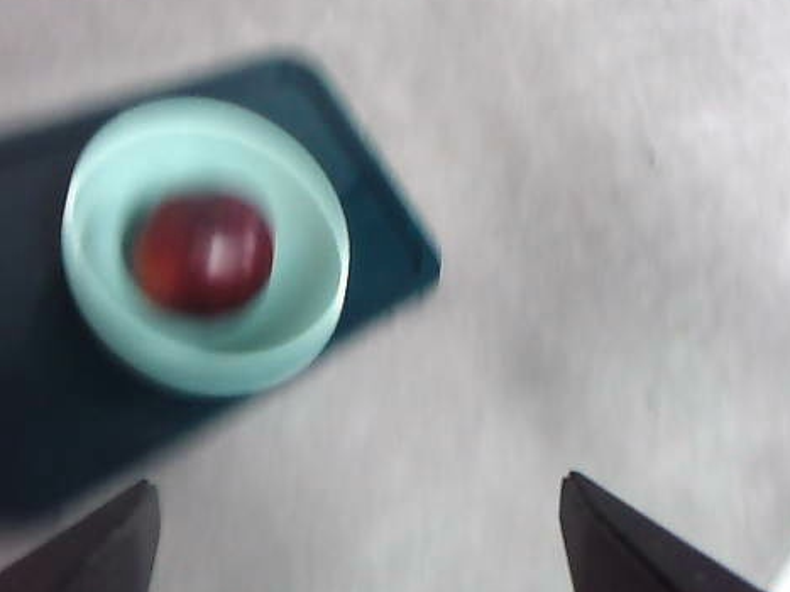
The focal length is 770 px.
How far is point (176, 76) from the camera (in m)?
0.42
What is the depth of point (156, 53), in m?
0.41
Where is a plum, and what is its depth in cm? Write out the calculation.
Position in the image: (203, 252)
Edge pixels: (134, 256), (273, 256)
Apparent span = 273 - 134 = 139 px
True span ~ 6.1 cm
Distance from the camera = focal length * true span / apparent span = 770 * 6.1 / 139 = 33.8 cm
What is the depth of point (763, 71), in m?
0.69
